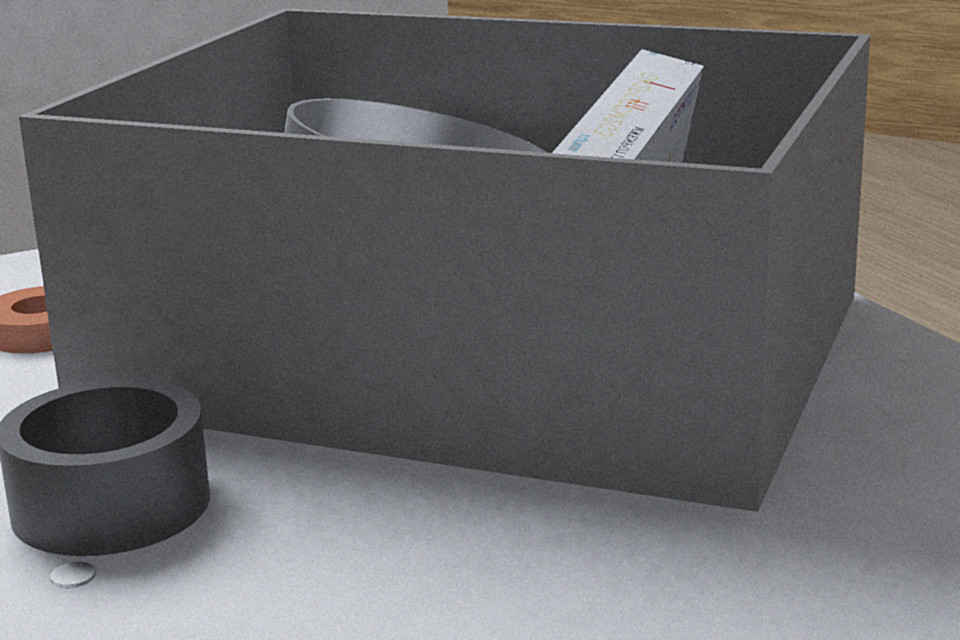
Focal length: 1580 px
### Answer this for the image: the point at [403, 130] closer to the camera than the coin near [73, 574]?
No

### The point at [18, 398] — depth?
913mm

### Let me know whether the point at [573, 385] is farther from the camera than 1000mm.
No

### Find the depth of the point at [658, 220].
726mm

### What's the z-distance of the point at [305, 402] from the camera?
836mm

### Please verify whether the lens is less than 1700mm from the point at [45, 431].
Yes

